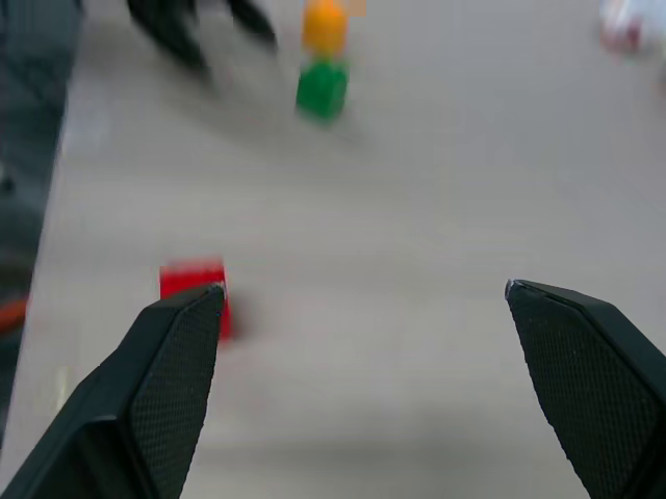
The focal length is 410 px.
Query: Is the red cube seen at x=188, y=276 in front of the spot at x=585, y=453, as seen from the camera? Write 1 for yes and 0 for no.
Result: 0
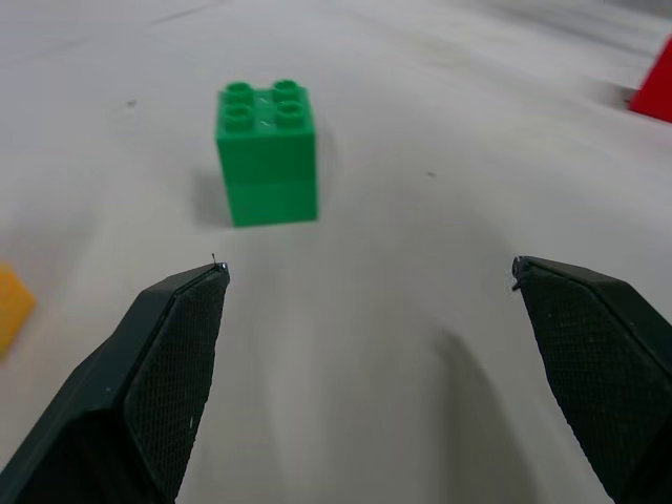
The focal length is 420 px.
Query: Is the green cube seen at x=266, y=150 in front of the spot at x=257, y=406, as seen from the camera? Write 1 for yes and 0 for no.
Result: 0
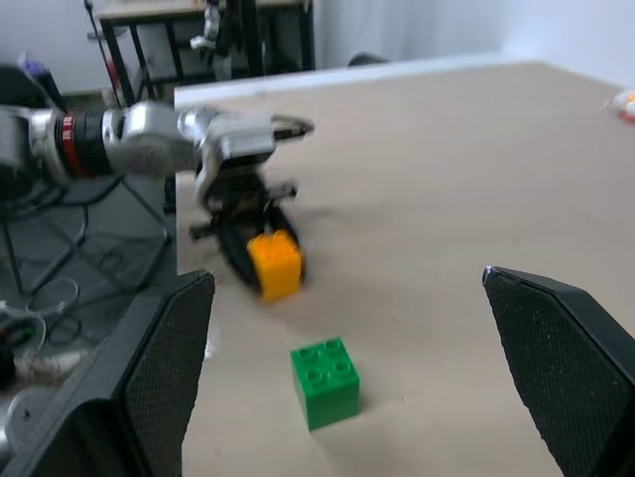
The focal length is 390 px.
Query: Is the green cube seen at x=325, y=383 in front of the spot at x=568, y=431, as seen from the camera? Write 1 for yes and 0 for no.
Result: 0
